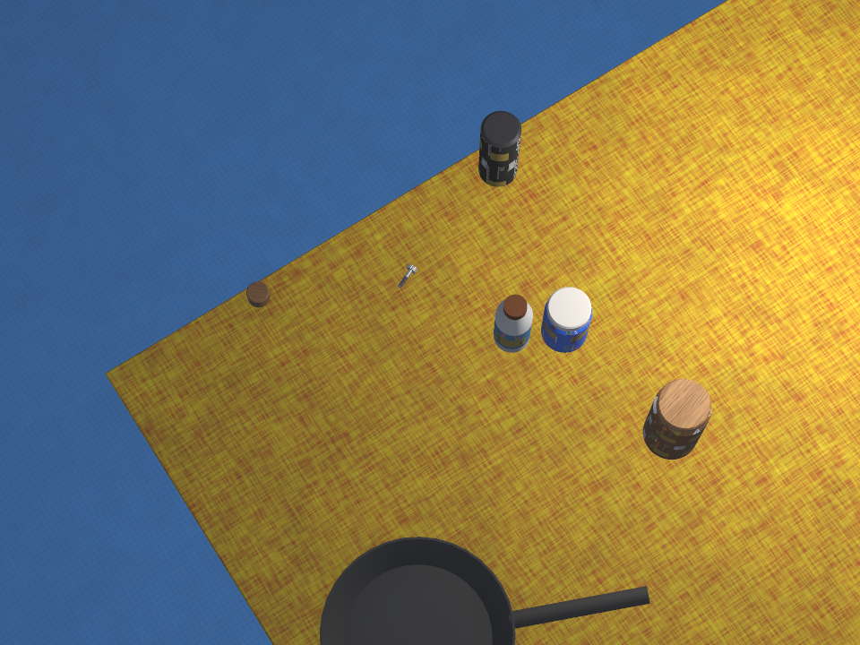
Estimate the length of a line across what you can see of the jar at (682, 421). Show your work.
True span ≈ 6.9 cm
Edge pixels: (651, 406), (702, 431)
Apparent span = √((702 − 651)² + (431 − 406)²) = 57 px
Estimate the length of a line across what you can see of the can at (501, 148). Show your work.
True span ≈ 5.1 cm
Edge pixels: (479, 147), (518, 150)
Apparent span = √((518 − 479)² + (150 − 147)²) = 39 px
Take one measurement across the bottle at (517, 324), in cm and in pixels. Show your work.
True span ≈ 4.7 cm
Edge pixels: (494, 321), (530, 326)
Apparent span = √((530 − 494)² + (326 − 321)²) = 36 px
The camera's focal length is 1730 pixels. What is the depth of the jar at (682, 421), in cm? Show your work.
Depth = focal length × true span / apparent span = 1730 × 6.9 / 57 = 209.4 cm
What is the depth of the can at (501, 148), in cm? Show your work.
Depth = focal length × true span / apparent span = 1730 × 5.1 / 39 = 226.2 cm
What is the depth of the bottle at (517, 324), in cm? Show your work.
Depth = focal length × true span / apparent span = 1730 × 4.7 / 36 = 225.9 cm
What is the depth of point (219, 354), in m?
2.282
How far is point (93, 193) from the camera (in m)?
3.299
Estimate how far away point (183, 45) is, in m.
3.403
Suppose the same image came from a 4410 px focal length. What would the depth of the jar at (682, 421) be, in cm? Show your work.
Depth = focal length × true span / apparent span = 4410 × 6.9 / 57 = 533.8 cm
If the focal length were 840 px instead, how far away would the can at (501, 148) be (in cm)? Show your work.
Depth = focal length × true span / apparent span = 840 × 5.1 / 39 = 109.8 cm
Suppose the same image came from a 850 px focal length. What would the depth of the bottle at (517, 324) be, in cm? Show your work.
Depth = focal length × true span / apparent span = 850 × 4.7 / 36 = 111.0 cm
